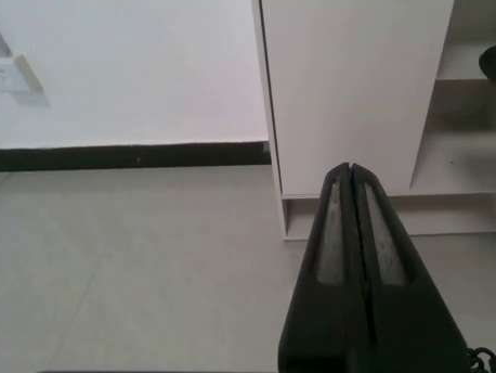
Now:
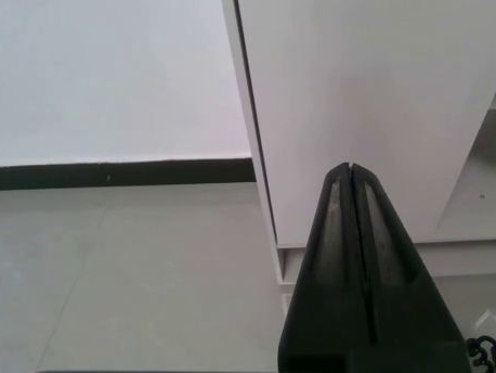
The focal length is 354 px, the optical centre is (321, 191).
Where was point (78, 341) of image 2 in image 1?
[116, 283]
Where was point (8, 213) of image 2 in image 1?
[52, 188]
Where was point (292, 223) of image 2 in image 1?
[297, 173]
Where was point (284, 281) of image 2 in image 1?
[287, 235]
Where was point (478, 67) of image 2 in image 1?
[426, 40]
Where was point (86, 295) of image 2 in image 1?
[121, 249]
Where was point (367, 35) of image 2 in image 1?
[349, 16]
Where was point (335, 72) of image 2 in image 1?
[328, 42]
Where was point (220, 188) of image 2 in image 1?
[233, 168]
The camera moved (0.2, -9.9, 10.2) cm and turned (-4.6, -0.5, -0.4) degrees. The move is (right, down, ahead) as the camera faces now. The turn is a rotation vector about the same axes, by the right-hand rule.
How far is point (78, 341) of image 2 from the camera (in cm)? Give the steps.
Match in image 1: (116, 283)
Lens distortion: small
Corrected for the turn = (116, 283) rotated by (4.6, 0.5, 0.4) degrees = (123, 251)
Shift in y = 251 - 341 = -90 px
Pixels from centre = 251 - 191 = 60 px
Depth = (focal length * move down - pixels from centre * move ahead) / shift = (354 * (-9.9) - 60 * 10.2) / (-90) = (-3504.6 - 612) / (-90) = -4116.6 / (-90) = 45.7 cm
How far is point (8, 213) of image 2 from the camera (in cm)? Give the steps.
Match in image 1: (52, 188)
Lens distortion: too large to triangulate
Estimated depth: about 56.8 cm
